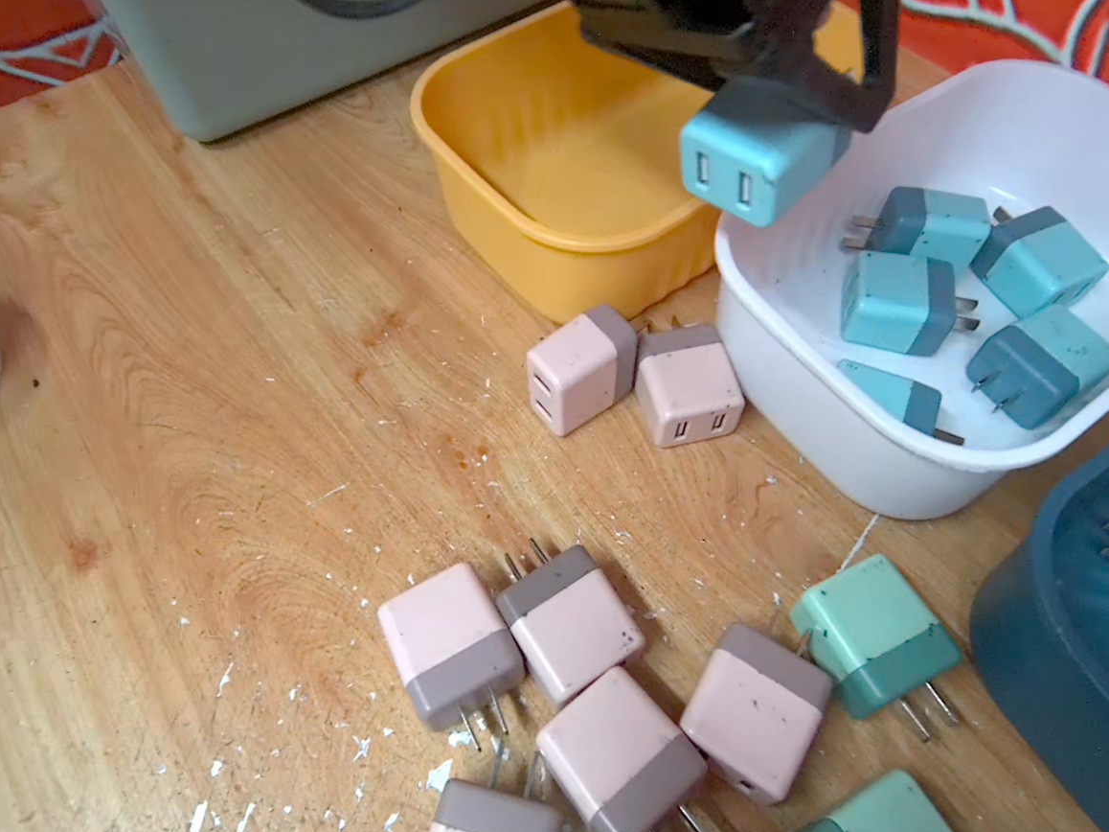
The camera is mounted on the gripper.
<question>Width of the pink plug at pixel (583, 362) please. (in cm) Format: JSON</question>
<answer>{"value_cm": 5.5}</answer>
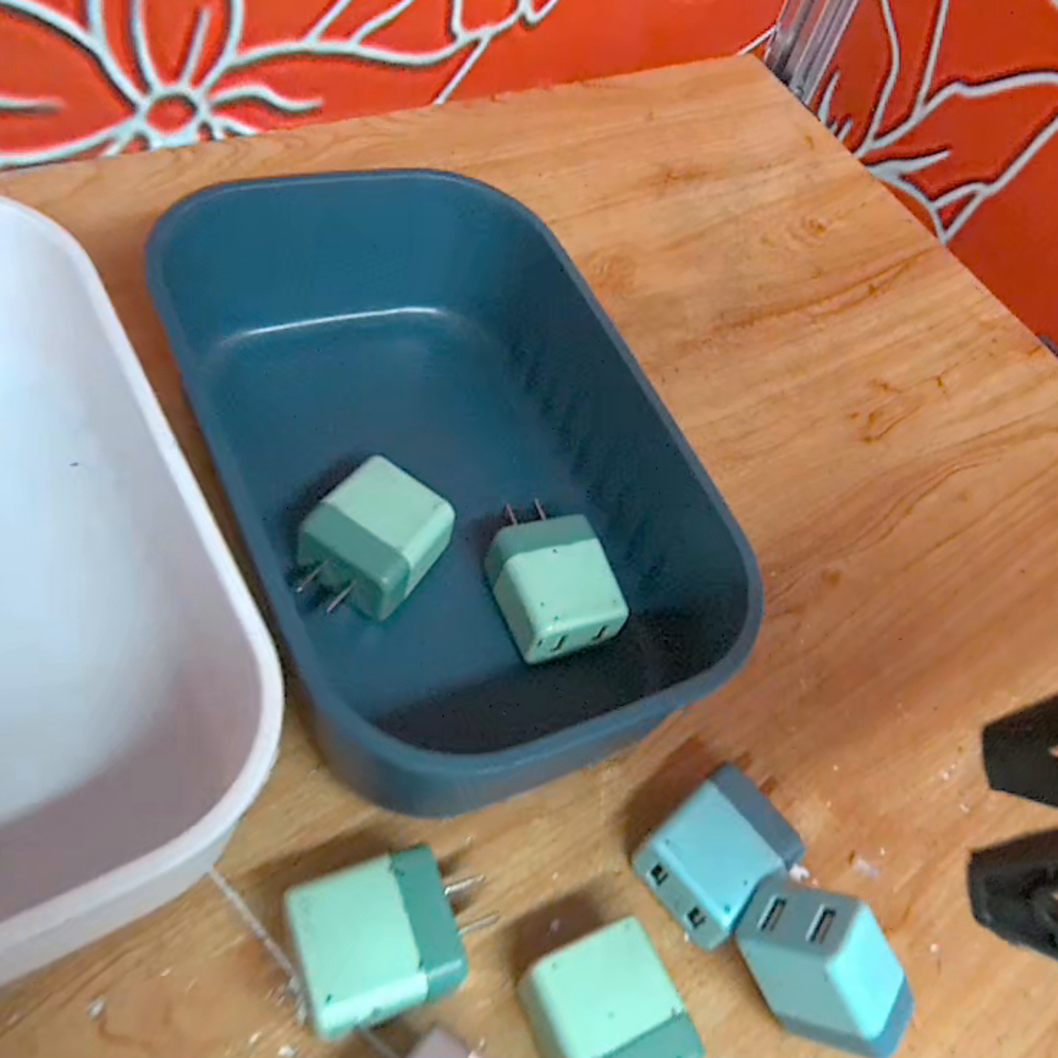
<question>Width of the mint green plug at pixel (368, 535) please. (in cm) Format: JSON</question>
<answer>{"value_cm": 4.5}</answer>
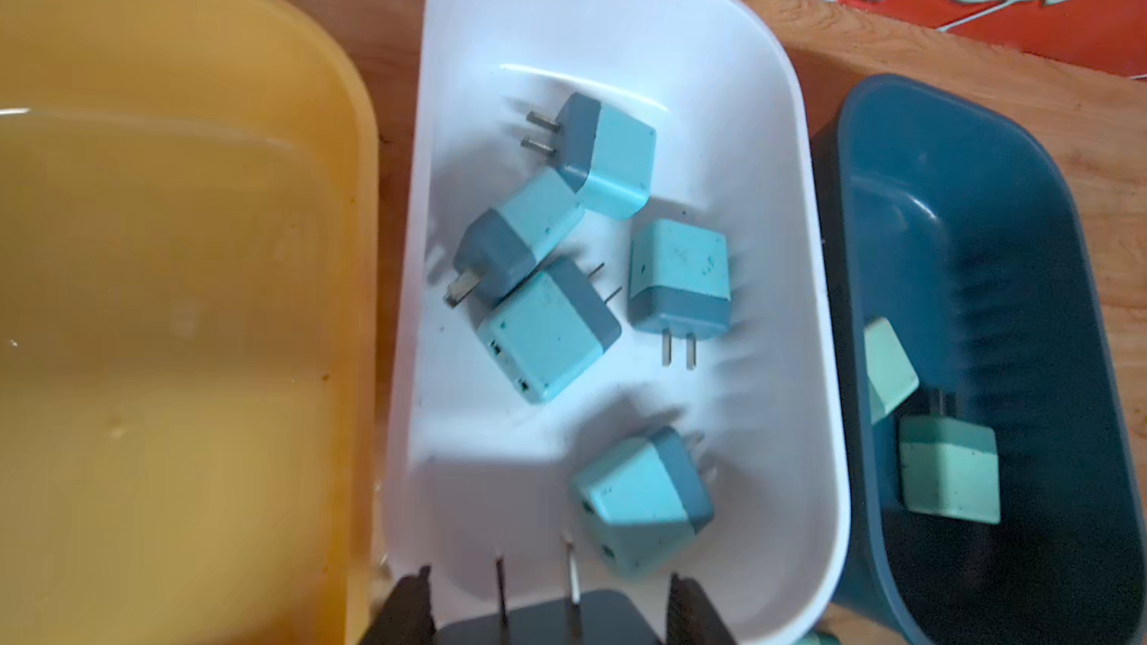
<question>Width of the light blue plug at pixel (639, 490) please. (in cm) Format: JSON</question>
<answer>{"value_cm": 4.9}</answer>
